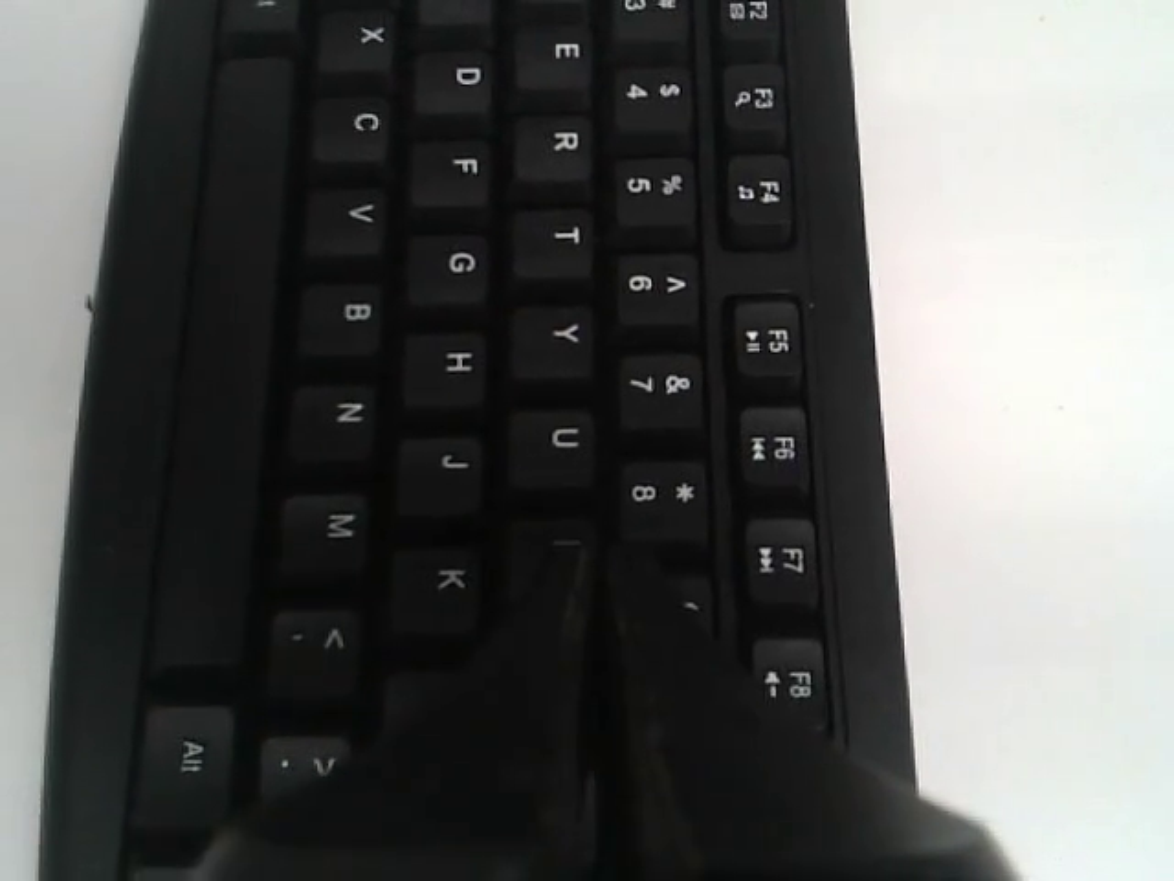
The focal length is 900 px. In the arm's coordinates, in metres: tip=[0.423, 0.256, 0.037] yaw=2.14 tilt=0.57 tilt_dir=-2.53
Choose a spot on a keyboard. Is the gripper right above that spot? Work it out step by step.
Keyboard: at (474, 283)
Spot straight below the gripper: (596, 645)
Error right in the image ≈ -0.023 m
Error up in the image ≈ 0.064 m
Image right, in the arm's axes = (cos(yaw), sin(yaw)) = (cos(2.14), sin(2.14)) = (-0.539, 0.842)
Image up, in the arm's axes = (-sin(yaw), cos(yaw)) = (-0.842, -0.539)
Move = error right × image right + error up × image up = -0.023 × (-0.539, 0.842) + 0.064 × (-0.842, -0.539) = (-0.041, -0.054) m
Target = tip + move = (0.423, 0.256) + (-0.041, -0.054) = (0.382, 0.202) m
Length of the move = √((-0.041)² + (-0.054)²) = 0.068 m
Lined up (within 0.02 m)? 0.068 ≥ 0.02, so no
